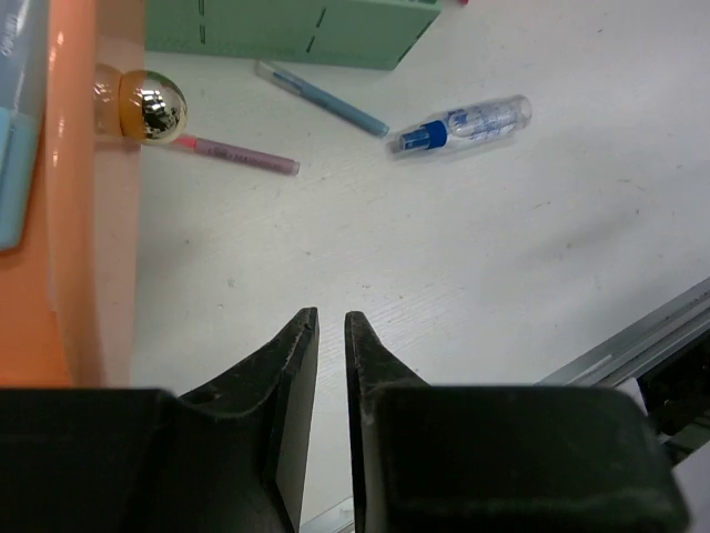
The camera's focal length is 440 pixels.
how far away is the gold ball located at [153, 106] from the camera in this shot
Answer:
13.3 cm.
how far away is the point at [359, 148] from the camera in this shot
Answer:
37.6 cm.
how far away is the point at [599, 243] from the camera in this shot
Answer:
44.8 cm.
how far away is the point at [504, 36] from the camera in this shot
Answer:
42.4 cm.
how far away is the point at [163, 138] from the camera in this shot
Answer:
13.9 cm.
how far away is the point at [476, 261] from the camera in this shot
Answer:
40.6 cm.
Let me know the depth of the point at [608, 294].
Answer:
45.0 cm.
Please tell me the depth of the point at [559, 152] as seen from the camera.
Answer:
43.8 cm.
